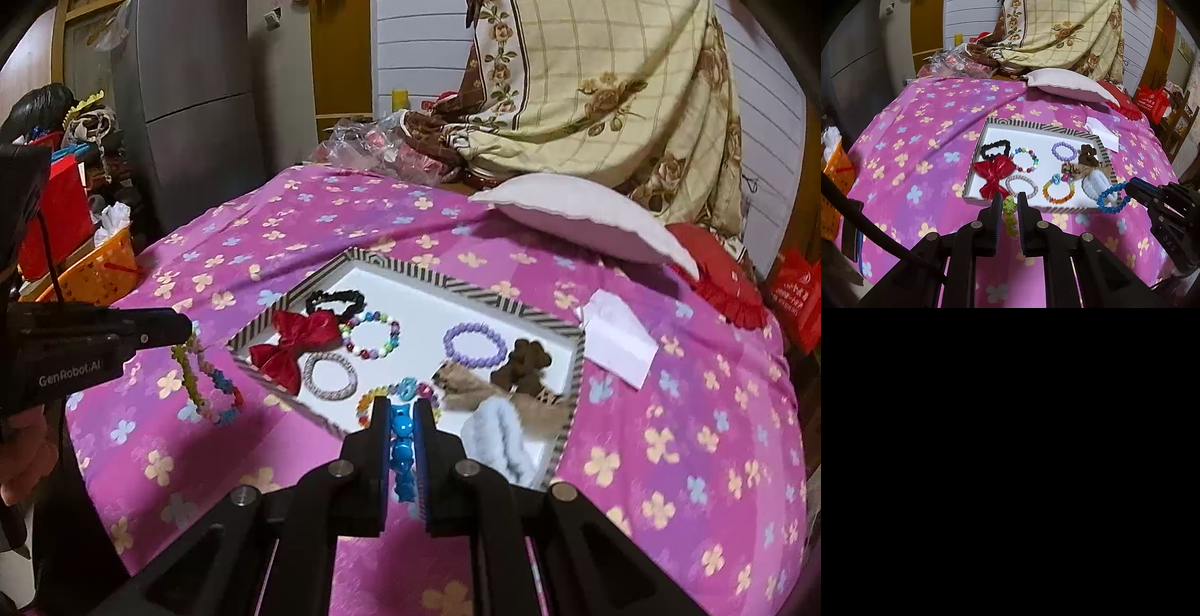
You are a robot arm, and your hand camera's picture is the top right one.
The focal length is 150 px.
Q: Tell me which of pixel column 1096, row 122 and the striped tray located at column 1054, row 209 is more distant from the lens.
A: Pixel column 1096, row 122.
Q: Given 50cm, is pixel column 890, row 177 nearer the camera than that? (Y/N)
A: Y.
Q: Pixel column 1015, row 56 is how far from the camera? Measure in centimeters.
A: 68.8cm.
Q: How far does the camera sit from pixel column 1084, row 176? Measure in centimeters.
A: 29.9cm.
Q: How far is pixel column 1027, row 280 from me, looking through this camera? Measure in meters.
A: 0.177m.
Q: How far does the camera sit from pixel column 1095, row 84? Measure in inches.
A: 19.2in.
